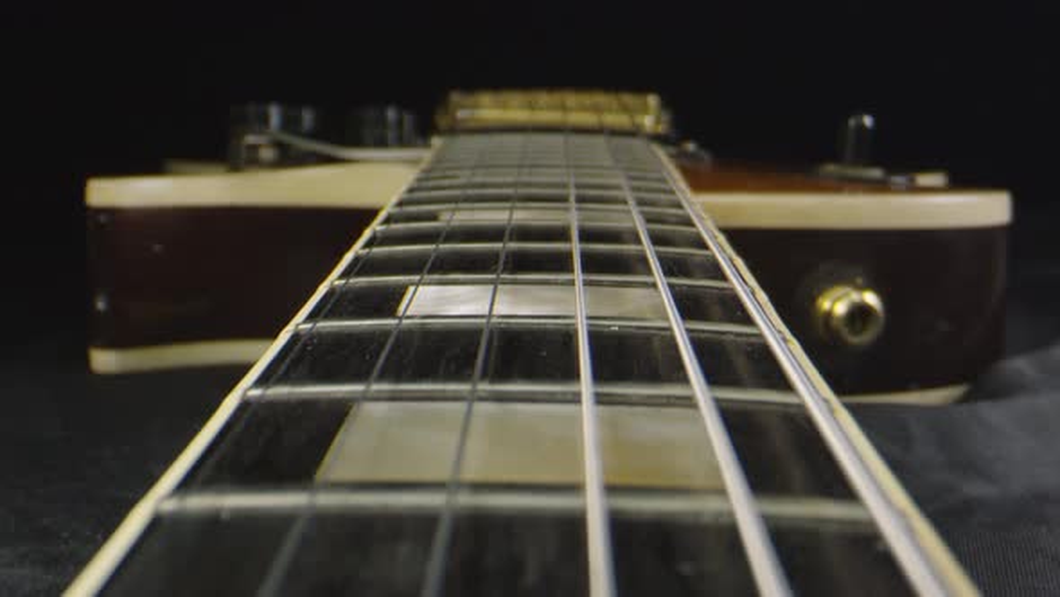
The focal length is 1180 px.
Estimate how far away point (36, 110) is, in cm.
60.0
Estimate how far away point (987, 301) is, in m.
0.382
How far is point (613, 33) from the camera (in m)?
0.632
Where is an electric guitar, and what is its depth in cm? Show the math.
Pixel: (791, 229)
Endpoints: (94, 236), (999, 265)
Apparent size = √((999 - 94)² + (265 - 236)²) = 905 px
Actual size ≈ 29.2 cm
Depth = focal length × actual size / apparent size = 1180 × 29.2 / 905 = 38.1 cm
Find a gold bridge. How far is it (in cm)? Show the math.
Pixel: (554, 110)
Endpoints: (439, 110), (667, 114)
Apparent size = √((667 - 439)² + (114 - 110)²) = 228 px
Actual size ≈ 9.8 cm
Depth = focal length × actual size / apparent size = 1180 × 9.8 / 228 = 50.7 cm
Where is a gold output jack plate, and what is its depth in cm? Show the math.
Pixel: (850, 315)
Endpoints: (814, 308), (884, 322)
Apparent size = √((884 - 814)² + (322 - 308)²) = 71 px
Actual size ≈ 2.2 cm
Depth = focal length × actual size / apparent size = 1180 × 2.2 / 71 = 36.6 cm
